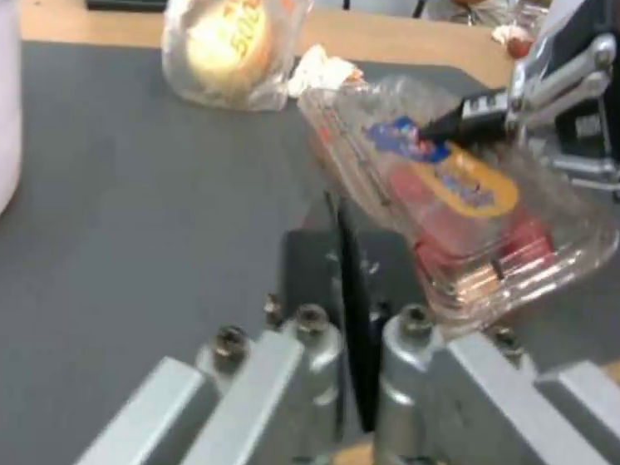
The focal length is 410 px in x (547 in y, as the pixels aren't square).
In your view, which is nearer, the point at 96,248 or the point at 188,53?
the point at 96,248

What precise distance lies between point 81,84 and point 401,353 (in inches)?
13.65

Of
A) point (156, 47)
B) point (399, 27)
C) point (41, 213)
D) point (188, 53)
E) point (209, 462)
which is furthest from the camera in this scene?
point (399, 27)

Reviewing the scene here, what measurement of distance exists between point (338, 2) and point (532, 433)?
10.803ft

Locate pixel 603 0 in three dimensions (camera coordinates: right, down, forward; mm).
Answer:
(144, -85, 197)

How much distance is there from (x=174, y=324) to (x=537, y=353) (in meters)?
0.18

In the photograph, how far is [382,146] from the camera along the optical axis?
276mm

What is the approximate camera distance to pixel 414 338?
0.09 m

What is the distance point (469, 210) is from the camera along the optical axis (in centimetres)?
23.4

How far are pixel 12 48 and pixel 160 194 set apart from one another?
0.09m

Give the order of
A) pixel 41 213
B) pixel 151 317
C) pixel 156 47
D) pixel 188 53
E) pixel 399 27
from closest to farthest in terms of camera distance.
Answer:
pixel 151 317 < pixel 41 213 < pixel 188 53 < pixel 156 47 < pixel 399 27

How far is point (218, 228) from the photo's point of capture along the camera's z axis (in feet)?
0.77

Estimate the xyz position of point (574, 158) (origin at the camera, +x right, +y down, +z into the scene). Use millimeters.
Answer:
(154, -32, 236)

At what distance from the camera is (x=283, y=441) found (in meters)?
0.08

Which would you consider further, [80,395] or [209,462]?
[80,395]

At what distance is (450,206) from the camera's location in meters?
0.23

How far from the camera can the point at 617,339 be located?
22.6 centimetres

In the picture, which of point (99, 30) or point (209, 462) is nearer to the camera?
point (209, 462)

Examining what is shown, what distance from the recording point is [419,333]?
0.09 meters

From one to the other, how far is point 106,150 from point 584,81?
0.29m

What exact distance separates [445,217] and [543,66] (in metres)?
0.08

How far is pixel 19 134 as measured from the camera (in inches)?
8.51

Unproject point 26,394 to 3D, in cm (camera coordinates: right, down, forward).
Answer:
(-10.7, 4.6, 14.8)
